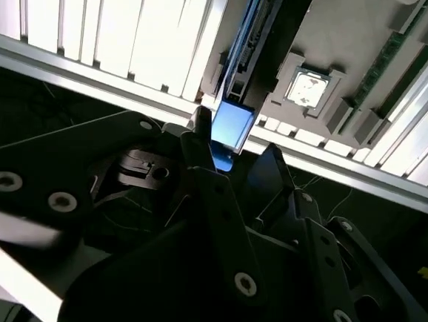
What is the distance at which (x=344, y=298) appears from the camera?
0.07m

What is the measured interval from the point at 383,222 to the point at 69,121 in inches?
62.77

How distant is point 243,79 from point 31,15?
26.3cm

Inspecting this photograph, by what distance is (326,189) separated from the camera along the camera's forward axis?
4.684 ft

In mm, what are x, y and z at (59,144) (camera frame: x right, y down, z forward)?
(-43, -4, 81)

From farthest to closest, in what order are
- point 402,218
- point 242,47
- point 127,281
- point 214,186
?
point 402,218, point 242,47, point 214,186, point 127,281

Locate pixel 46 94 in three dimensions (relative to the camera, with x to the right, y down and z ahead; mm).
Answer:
(-710, -281, 1223)

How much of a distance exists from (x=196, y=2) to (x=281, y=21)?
16.6cm

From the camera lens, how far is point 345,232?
112 millimetres

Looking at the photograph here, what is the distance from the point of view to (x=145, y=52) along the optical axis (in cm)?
30.9

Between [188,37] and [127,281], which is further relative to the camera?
[188,37]

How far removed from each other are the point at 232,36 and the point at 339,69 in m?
0.12

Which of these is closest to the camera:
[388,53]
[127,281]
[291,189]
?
[127,281]

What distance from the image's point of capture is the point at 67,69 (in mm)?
324

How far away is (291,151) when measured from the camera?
0.36 m

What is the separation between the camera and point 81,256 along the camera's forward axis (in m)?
0.07

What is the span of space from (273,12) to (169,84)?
0.20 meters

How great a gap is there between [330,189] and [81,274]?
1.49 meters

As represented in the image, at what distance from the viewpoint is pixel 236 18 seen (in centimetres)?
28.2

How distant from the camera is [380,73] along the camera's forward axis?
27.6 cm

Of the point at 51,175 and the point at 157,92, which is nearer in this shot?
the point at 51,175

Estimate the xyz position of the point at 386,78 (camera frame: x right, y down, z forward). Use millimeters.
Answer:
(177, -85, 300)
